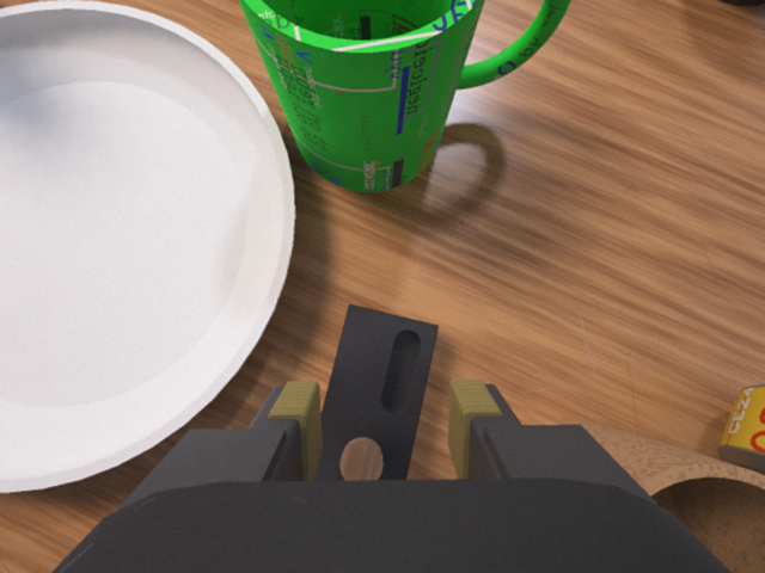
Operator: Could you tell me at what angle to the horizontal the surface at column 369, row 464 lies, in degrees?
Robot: 0
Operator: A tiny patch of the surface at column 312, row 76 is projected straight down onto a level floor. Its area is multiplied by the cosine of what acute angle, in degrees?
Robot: 90
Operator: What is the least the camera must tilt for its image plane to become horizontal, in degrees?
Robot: 9
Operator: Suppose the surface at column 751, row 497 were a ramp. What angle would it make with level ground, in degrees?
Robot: 89
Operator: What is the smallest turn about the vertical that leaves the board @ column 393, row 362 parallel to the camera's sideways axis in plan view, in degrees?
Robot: 77
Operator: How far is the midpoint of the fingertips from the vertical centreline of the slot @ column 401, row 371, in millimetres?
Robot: 14
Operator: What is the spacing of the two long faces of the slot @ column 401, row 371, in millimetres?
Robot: 12
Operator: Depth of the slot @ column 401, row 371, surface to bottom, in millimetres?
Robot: 8
